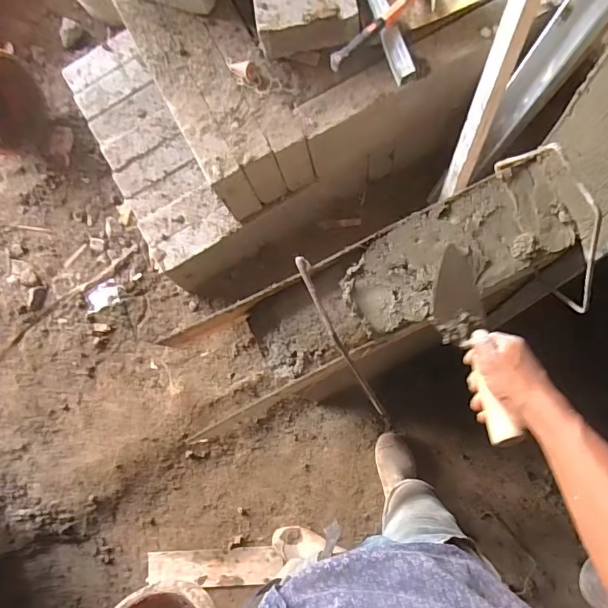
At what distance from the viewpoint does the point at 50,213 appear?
1.573 m

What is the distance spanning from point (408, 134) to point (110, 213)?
0.877 metres

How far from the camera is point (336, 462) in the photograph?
129.8 centimetres

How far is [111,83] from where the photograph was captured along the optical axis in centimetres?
141.1

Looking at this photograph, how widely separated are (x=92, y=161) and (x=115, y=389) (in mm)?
672

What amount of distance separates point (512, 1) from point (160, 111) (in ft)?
2.823

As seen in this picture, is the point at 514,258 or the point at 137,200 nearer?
the point at 514,258

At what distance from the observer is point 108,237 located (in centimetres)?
152.7

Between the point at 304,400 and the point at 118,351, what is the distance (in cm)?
55.1

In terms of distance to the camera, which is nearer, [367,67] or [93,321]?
[367,67]

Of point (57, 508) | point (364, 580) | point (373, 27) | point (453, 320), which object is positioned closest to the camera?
point (364, 580)

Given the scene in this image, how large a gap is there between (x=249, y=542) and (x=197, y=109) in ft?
3.509

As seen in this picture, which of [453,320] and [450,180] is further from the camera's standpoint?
[450,180]

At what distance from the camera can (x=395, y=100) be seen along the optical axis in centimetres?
111.1

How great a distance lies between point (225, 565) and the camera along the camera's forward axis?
126.6 cm

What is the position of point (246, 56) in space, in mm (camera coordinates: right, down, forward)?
(-111, -495, 1136)

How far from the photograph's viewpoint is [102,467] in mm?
1337

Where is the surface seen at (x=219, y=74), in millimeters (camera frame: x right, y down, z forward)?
(-167, -458, 1137)

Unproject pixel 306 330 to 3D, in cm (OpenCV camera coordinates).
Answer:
(0.6, 4.6, 70.5)

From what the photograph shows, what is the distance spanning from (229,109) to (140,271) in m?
0.572

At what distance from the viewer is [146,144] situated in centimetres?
134.5

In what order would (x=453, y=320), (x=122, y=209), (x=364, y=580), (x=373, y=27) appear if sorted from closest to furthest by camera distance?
(x=364, y=580)
(x=453, y=320)
(x=373, y=27)
(x=122, y=209)

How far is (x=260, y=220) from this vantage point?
1334 millimetres
